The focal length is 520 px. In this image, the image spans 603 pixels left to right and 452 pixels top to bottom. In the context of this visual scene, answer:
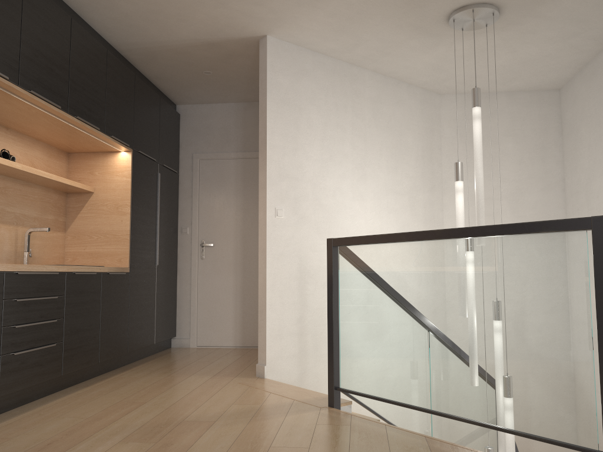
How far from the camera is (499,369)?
7.52ft

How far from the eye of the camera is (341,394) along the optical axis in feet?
14.5

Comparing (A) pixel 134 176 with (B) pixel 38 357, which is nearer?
(B) pixel 38 357

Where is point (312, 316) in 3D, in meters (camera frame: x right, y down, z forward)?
(0.09, 0.74, 4.27)

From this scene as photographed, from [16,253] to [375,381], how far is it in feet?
9.40

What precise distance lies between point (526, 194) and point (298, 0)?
3.18m

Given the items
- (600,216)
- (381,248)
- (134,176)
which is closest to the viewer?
(600,216)

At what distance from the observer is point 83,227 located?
15.1 ft

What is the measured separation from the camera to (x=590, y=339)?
6.58 feet

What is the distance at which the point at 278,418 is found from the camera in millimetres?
2859

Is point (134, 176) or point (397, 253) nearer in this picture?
point (397, 253)

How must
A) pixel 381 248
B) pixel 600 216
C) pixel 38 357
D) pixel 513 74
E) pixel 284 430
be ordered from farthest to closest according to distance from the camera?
pixel 513 74, pixel 38 357, pixel 381 248, pixel 284 430, pixel 600 216

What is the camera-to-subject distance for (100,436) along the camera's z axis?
254 centimetres

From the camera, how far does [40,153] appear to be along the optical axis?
4.28 m

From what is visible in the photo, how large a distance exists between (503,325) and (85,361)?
9.60 feet

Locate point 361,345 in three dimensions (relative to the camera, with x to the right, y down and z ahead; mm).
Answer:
(338, 678, 2953)

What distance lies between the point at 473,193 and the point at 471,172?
22cm

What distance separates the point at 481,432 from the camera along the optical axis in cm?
401

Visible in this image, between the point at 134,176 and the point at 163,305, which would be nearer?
the point at 134,176

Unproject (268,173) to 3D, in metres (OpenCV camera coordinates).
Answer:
(-0.26, -0.41, 4.10)

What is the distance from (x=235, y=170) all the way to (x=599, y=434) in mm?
4336

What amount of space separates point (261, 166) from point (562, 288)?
2574mm

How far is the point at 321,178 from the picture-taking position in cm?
444
